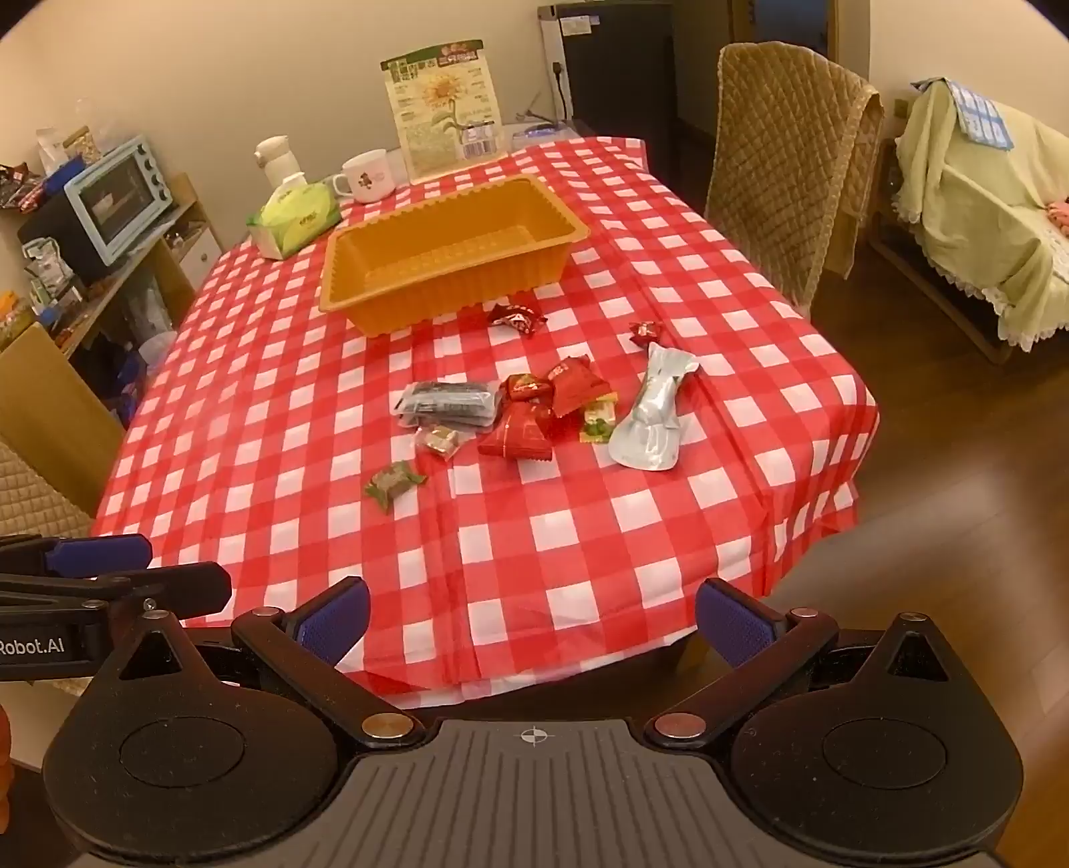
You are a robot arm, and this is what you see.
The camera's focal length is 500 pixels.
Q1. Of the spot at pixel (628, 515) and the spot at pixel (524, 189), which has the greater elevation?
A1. The spot at pixel (524, 189).

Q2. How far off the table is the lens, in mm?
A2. 291 mm.

